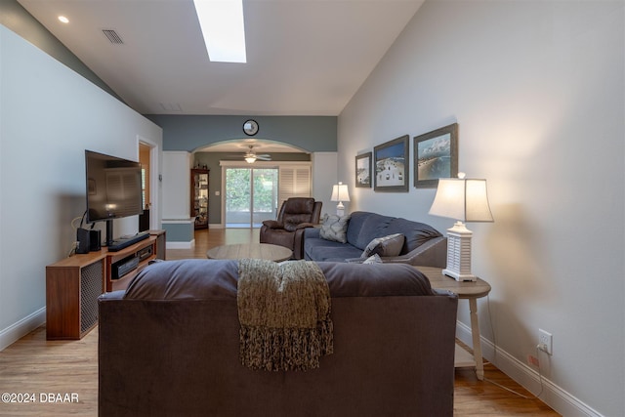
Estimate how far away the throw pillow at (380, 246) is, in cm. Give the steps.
Endpoints: (364, 248), (404, 245)
Actual span ≈ 32.6 cm
Span in the image = √((404 - 364)² + (248 - 245)²) = 40 px
Focal length ≈ 310 px
Distance from the camera = focal length · actual span / span in the image = 310 · 32.6 / 40 = 252.7 cm
